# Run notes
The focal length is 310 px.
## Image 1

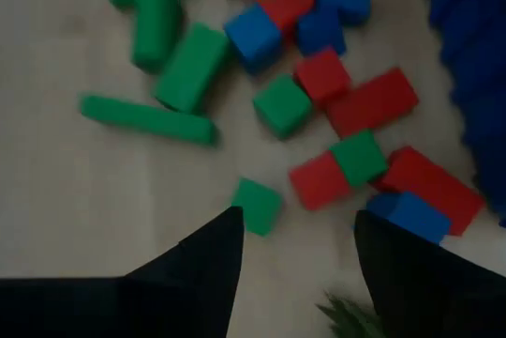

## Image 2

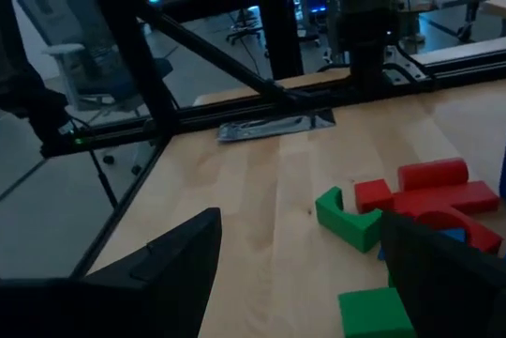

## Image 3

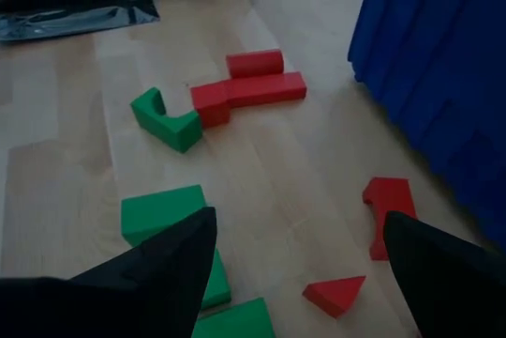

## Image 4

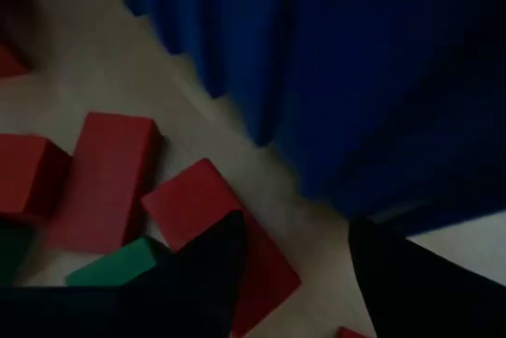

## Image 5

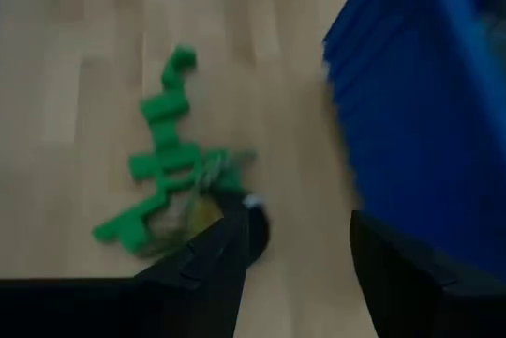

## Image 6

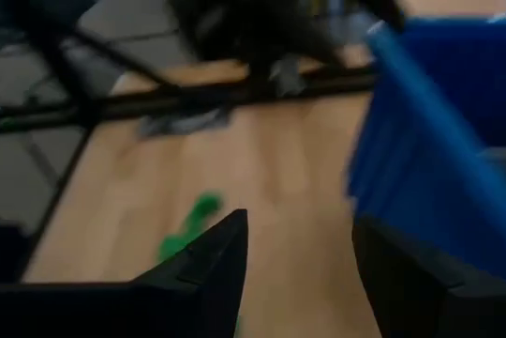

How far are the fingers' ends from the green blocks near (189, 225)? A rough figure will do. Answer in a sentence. Distance is 0.36 meters.
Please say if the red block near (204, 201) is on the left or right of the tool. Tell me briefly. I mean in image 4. Left, judging by the image.
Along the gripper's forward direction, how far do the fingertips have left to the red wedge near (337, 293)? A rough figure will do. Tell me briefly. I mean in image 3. About 0.06 meters.
